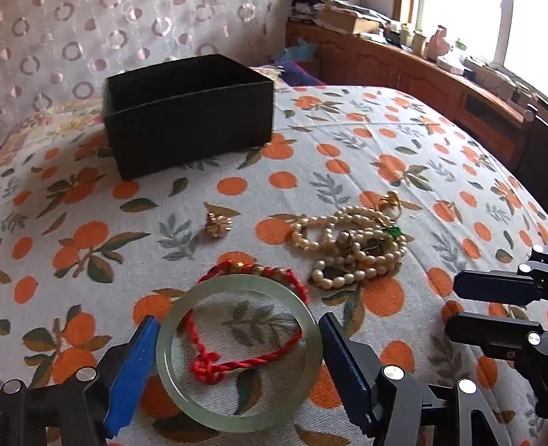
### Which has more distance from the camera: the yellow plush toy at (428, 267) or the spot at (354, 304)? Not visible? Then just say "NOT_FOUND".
NOT_FOUND

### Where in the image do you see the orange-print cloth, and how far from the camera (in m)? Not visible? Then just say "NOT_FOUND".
(398, 157), 0.239 metres

